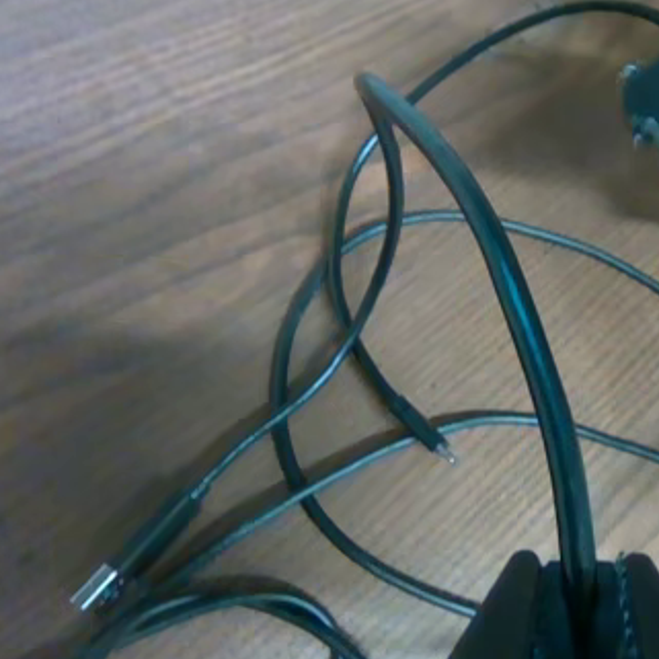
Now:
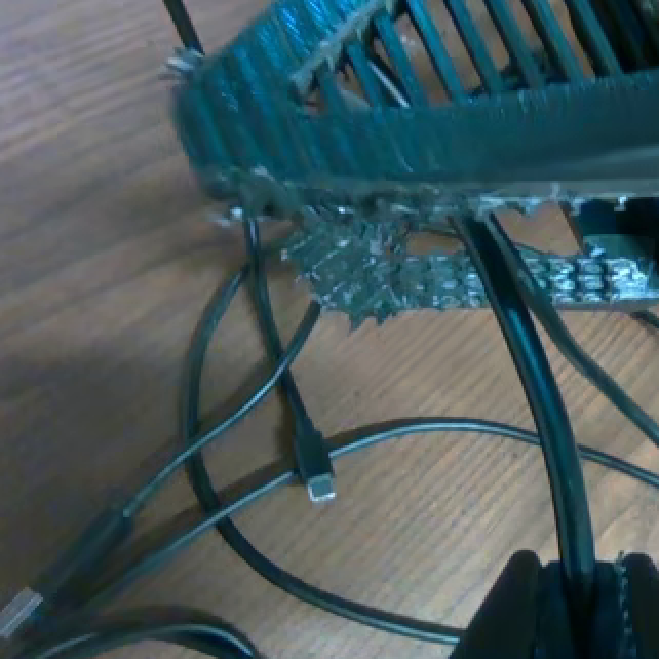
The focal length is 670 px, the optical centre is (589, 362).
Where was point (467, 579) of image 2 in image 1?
hidden
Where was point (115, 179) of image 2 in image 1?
[215, 166]
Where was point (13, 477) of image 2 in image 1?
[118, 444]
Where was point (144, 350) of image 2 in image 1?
[238, 331]
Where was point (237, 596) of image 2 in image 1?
[319, 571]
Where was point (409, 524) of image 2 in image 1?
[479, 512]
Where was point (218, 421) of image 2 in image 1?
[305, 403]
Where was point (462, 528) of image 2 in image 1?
[529, 519]
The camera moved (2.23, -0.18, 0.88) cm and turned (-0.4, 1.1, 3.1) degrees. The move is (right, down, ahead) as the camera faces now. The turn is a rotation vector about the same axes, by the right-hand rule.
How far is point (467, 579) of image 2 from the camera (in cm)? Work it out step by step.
Match in image 1: hidden, so can't triangulate
Estimated depth: about 23.9 cm
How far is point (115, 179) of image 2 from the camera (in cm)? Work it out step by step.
Match in image 1: (215, 166)
Lens distortion: small
Without the rotation = (215, 166) rotated by (0.4, -1.1, -3.1) degrees = (187, 180)
Disparity in x = 187 - 115 = 72 px
Pixels from centre = 187 - 589 = -402 px
Depth = (focal length * move right - pixels from centre * move ahead) / disparity = (670 * 2.23 - (-402) * 0.88) / 72 = (1494.1 - (-353.76)) / 72 = 1847.86 / 72 = 25.7 cm
